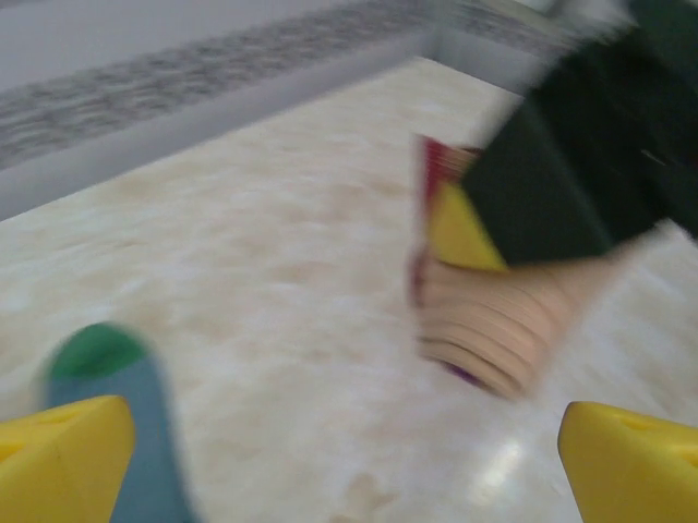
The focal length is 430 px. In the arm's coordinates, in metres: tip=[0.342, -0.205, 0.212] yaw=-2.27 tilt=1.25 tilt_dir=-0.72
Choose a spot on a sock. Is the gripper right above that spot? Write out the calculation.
Sock: pixel (103, 360)
Where the gripper would land: below the image
Error right in the image: about -0.160 m
Error up in the image: about 0.123 m
Image right, in the arm's axes = (cos(yaw), sin(yaw)) = (cos(-2.27), sin(-2.27)) = (-0.644, -0.765)
Image up, in the arm's axes = (-sin(yaw), cos(yaw)) = (0.765, -0.644)
Move = error right * image right + error up * image up = -0.160 * (-0.644, -0.765) + 0.123 * (0.765, -0.644) = (0.197, 0.043) m
New position = tip + move = (0.342, -0.205) + (0.197, 0.043) = (0.539, -0.162) m
Distance to move = sqrt(0.197^2 + 0.043^2) = 0.202 m
Lined up (within 0.02 m)? 0.202 >= 0.02, so no
